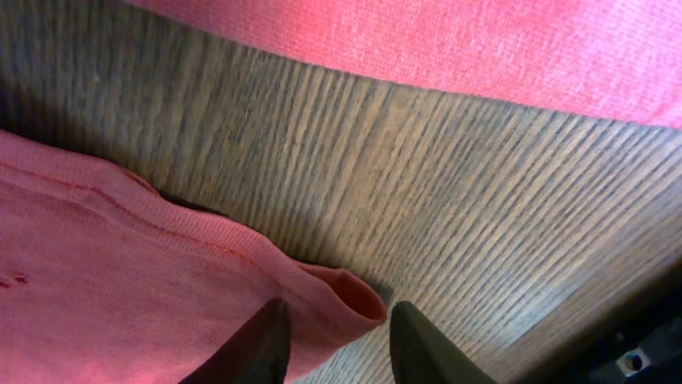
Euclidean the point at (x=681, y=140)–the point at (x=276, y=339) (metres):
0.10
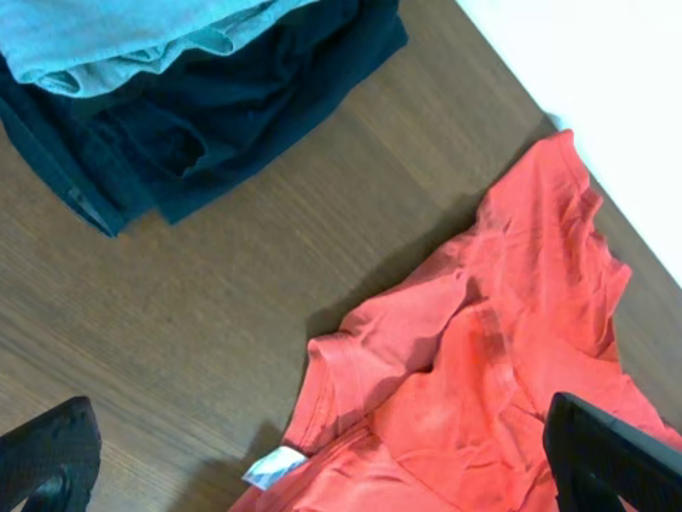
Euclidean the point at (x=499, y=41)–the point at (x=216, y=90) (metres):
0.27
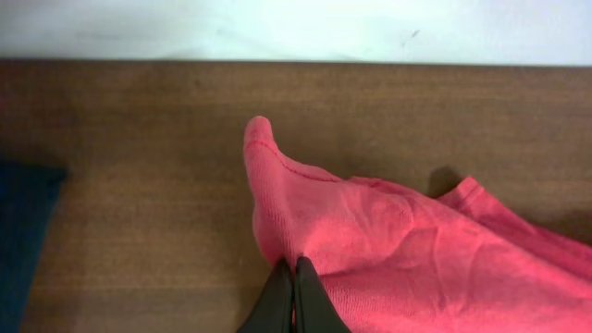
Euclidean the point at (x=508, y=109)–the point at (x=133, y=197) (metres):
0.27
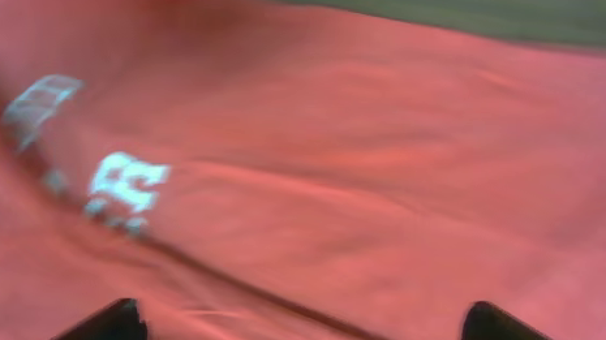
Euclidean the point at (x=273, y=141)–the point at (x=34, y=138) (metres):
0.20
